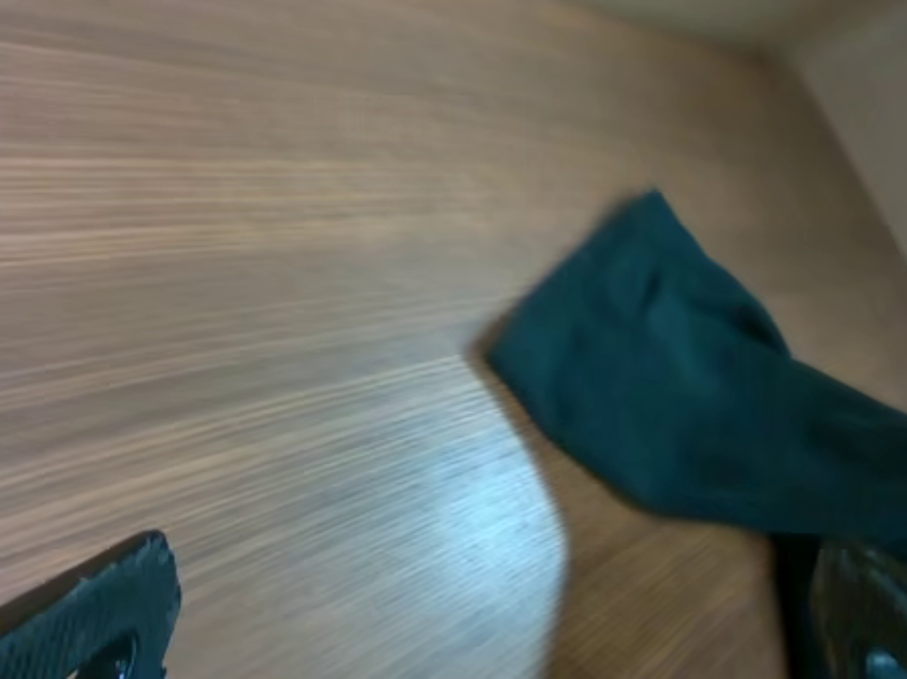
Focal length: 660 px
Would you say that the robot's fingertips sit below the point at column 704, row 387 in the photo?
yes
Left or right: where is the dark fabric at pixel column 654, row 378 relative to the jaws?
right
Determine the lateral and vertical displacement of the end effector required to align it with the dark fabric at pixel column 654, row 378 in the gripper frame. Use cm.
right: 8.1; down: 10.1
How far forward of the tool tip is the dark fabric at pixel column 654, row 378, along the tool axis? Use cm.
22.8
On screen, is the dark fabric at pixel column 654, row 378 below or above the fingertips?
above
